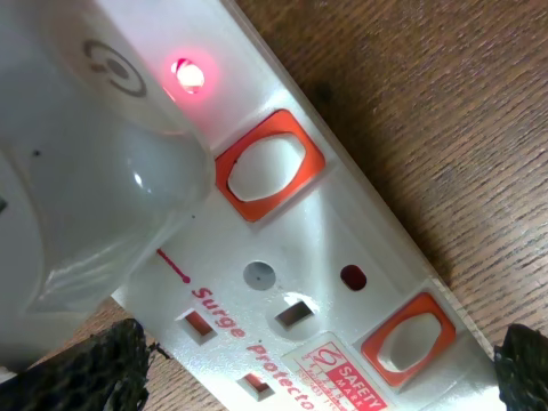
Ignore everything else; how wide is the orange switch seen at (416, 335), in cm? 2.1
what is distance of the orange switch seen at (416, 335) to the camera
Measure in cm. 9.0
